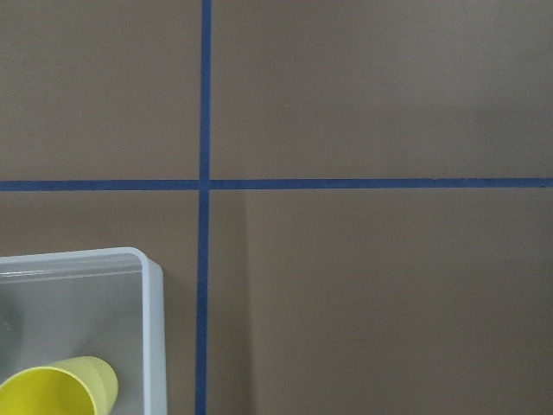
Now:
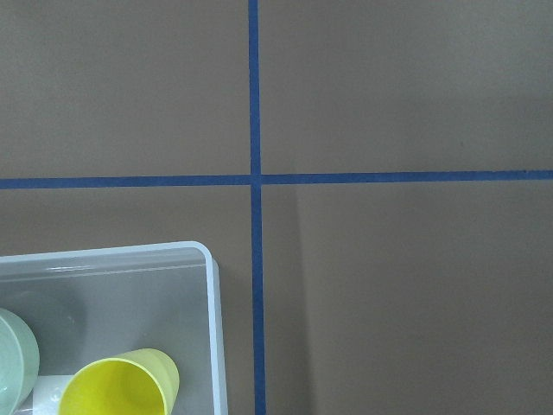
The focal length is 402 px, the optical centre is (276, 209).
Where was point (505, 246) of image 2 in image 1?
[444, 252]
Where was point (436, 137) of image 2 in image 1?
[381, 145]
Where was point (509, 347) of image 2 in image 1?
[447, 349]
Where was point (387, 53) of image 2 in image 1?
[335, 61]
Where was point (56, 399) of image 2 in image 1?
out of view
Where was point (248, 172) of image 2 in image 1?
[196, 177]
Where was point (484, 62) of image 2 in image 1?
[428, 73]
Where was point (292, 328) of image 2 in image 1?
[236, 333]
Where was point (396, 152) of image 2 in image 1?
[341, 159]
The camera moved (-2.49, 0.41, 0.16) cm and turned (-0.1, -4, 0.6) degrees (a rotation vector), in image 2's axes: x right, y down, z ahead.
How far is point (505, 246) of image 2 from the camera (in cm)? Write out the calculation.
Match in image 1: (444, 252)
Lens distortion: small
With the camera's turn undone = (444, 252) rotated by (0.1, 4, -0.6) degrees = (478, 251)
Shift in x = 478 - 505 = -27 px
Pixels from centre = 478 - 276 = 202 px
Depth = (focal length * move right - pixels from centre * move ahead) / shift = (402 * (-2.49) - 202 * 0.16) / (-27) = (-1000.98 - 32.32) / (-27) = -1033.3 / (-27) = 38.3 cm
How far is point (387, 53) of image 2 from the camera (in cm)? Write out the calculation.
Match in image 1: (335, 61)
Lens distortion: small
With the camera's turn undone = (335, 61) rotated by (0.1, 4, -0.6) degrees = (362, 58)
Shift in x = 362 - 387 = -25 px
Pixels from centre = 362 - 276 = 86 px
Depth = (focal length * move right - pixels from centre * move ahead) / shift = (402 * (-2.49) - 86 * 0.16) / (-25) = (-1000.98 - 13.76) / (-25) = -1014.74 / (-25) = 40.6 cm
